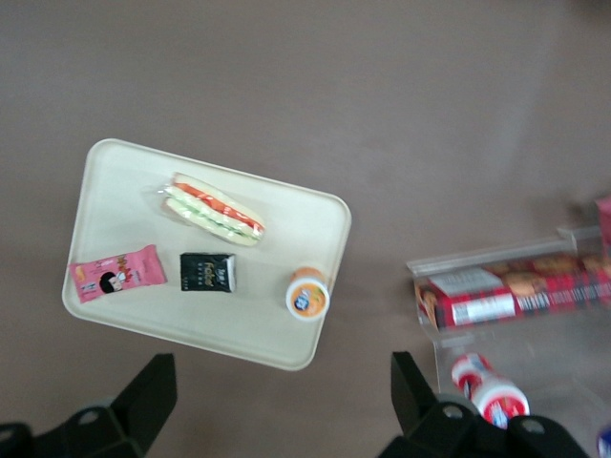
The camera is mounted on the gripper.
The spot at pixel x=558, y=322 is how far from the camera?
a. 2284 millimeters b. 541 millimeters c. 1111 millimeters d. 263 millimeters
b.
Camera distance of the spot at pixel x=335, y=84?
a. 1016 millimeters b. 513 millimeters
b.
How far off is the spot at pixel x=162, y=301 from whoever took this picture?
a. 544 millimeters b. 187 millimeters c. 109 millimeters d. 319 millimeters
a.
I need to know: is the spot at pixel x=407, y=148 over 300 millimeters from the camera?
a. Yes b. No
a.
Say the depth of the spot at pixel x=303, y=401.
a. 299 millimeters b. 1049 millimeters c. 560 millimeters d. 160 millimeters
c.
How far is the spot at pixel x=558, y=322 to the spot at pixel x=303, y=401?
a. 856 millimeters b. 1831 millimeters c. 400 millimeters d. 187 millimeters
c.
